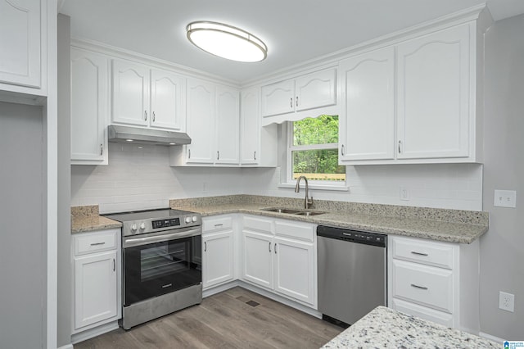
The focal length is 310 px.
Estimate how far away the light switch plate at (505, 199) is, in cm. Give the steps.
Edges: (493, 198), (516, 198)
Real span ≈ 17.3 cm
Span in pixels = 516 - 493 = 23 px
Depth = focal length × real span / span in pixels = 310 × 17.3 / 23 = 233.2 cm
